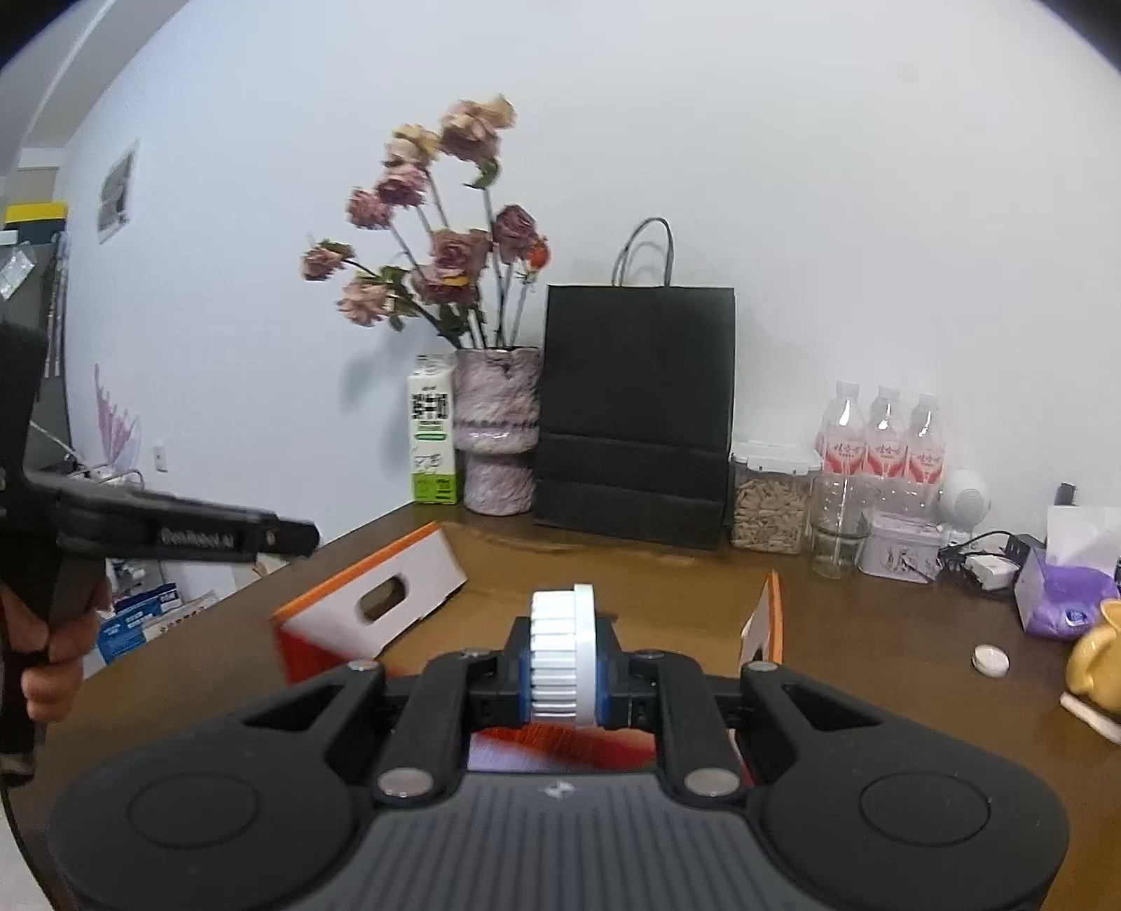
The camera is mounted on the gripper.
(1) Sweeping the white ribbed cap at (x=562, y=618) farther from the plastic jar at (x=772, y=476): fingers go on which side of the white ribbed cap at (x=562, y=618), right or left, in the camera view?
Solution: right
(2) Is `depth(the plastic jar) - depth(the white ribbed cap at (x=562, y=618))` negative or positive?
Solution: positive
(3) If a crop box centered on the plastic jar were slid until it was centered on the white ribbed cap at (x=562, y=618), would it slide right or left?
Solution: left
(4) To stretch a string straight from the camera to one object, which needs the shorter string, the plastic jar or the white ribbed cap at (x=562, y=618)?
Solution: the white ribbed cap
